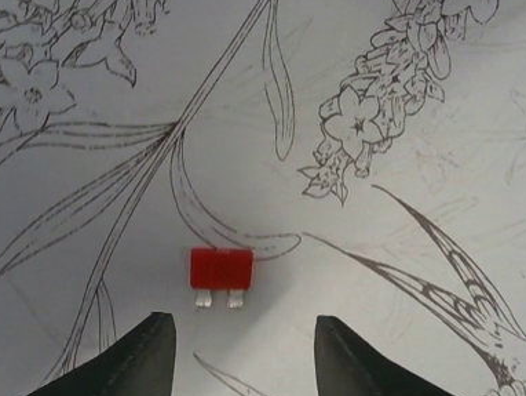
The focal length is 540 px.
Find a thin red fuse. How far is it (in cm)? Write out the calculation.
Location: (215, 268)
Edges: (190, 277), (251, 277)
Apparent size = 251 − 190 = 61 px
Real size ≈ 1.9 cm
Distance = focal length × real size ÷ apparent size = 540 × 1.9 ÷ 61 = 16.8 cm
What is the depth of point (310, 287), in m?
0.17
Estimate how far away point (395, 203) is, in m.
0.17
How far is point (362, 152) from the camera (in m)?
0.17
